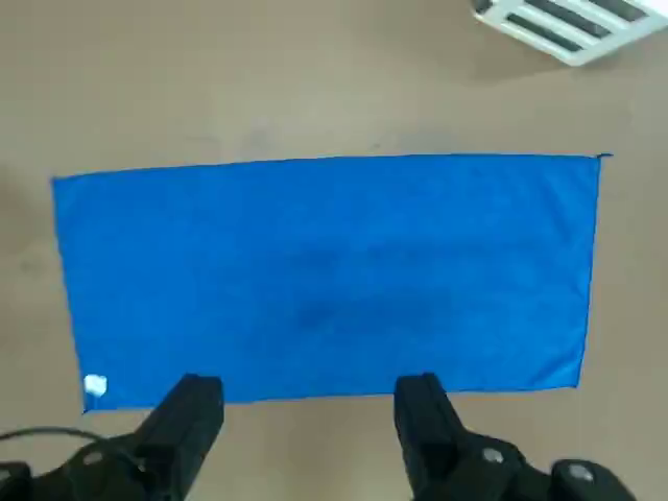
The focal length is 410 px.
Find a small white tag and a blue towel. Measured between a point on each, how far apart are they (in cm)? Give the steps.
Small white tag: at (94, 381), depth ≈ 58.9 cm
Blue towel: at (290, 279), depth ≈ 56.6 cm
Offset across the image ≈ 32.9 cm
Depth offset = 58.9 − 56.6 = 2.3 cm
Straight-line distance = √(offset across the image² + depth offset²) = √(32.9² + 2.3²) = 33.0 cm
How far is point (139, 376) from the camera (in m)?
0.59
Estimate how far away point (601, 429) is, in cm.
61.9
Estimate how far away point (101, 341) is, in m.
0.58
